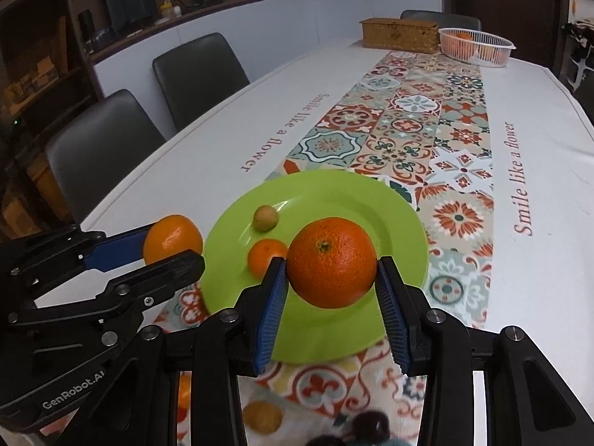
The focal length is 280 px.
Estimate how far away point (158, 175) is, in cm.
41.3
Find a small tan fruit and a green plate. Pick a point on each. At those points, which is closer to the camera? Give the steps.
Small tan fruit: pixel (266, 215), depth ≈ 28.0 cm
Green plate: pixel (311, 334), depth ≈ 19.4 cm
Compare the depths: 19.4 < 28.0
Closer: green plate
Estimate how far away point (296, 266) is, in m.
0.111
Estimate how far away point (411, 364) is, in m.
0.064
